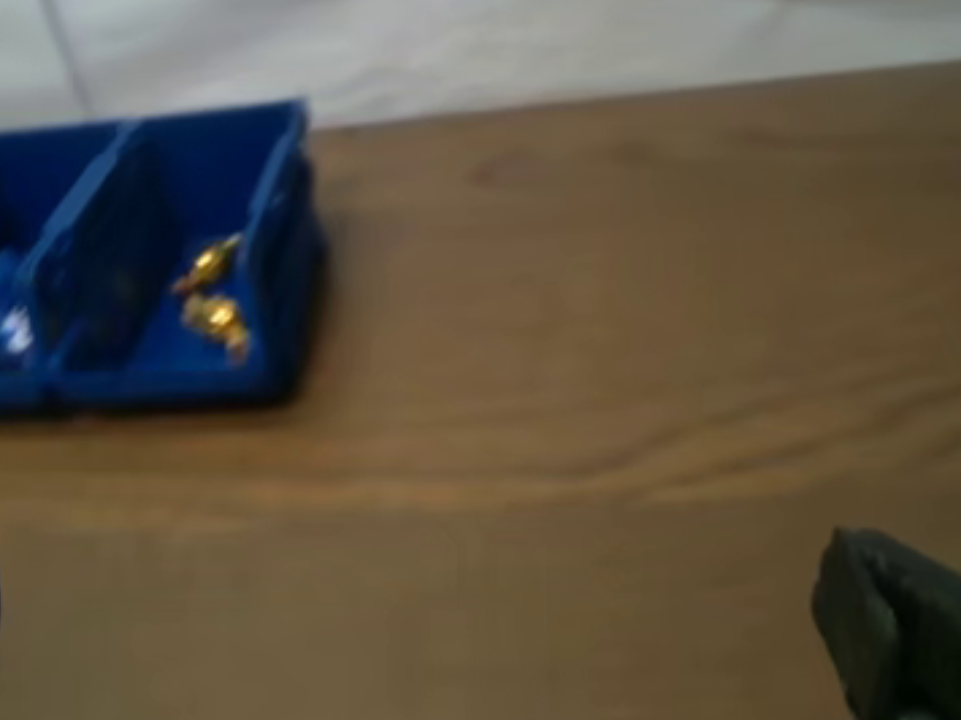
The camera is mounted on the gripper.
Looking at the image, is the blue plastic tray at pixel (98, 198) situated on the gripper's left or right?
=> left
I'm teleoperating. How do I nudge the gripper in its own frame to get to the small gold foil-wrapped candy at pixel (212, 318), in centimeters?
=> 10.7 left, 16.1 down, 30.1 forward
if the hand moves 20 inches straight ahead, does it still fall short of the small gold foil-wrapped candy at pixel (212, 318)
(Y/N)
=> N.
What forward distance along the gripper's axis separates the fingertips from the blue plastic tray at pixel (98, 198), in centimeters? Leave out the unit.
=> 31.0
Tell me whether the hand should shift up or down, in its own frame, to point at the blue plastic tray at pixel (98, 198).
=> down
